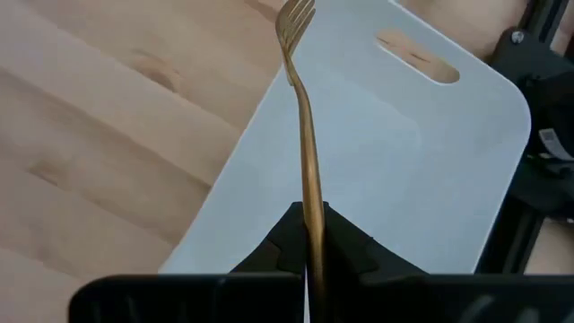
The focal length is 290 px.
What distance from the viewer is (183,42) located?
0.208 metres

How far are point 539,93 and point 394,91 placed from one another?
3.64 inches

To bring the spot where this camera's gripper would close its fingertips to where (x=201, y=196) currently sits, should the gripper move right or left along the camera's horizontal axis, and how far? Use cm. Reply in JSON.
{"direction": "left", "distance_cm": 7.0}

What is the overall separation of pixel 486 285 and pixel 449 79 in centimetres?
25.3

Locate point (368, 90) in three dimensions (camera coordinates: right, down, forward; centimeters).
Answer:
(6.6, -5.8, 23.0)

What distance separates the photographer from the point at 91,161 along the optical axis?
0.193m

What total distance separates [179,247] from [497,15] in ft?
1.081

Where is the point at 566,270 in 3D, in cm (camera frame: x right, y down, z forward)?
(24.4, 9.3, 25.1)

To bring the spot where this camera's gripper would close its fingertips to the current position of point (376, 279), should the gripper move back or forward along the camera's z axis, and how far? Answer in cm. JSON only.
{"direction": "back", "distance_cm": 5.3}

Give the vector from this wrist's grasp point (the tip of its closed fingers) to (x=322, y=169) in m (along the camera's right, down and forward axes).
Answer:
(0.017, -0.014, 0.110)

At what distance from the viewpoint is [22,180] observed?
0.185m

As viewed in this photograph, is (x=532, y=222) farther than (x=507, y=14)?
No

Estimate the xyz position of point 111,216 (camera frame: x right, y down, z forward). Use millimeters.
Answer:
(-116, 35, 193)

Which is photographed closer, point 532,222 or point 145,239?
point 145,239

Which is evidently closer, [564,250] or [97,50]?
[97,50]

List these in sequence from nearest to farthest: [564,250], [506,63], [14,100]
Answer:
[14,100] < [506,63] < [564,250]

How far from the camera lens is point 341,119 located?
22.4cm

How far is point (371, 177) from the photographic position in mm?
226

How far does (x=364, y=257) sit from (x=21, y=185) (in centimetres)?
22.2

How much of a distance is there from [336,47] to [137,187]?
17.9cm

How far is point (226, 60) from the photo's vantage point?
0.213 meters

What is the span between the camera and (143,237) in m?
0.196

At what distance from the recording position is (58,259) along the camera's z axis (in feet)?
0.610

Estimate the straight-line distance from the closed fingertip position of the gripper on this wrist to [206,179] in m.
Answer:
0.117

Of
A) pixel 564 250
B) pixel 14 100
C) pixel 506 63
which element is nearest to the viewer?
pixel 14 100

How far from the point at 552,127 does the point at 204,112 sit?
24.0cm

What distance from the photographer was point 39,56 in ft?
0.626
